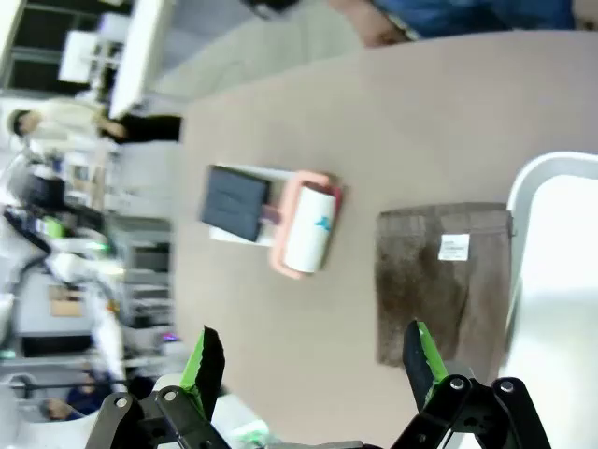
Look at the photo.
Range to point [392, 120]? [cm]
35.3 cm.
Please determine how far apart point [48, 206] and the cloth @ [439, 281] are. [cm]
58.0 cm.
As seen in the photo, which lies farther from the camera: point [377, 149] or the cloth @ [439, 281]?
Point [377, 149].
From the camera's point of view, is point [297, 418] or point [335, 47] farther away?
Point [335, 47].
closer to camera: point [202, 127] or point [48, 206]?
Point [48, 206].
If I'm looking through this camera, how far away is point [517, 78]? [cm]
24.5 cm.
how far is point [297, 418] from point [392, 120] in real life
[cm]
44.1 cm.
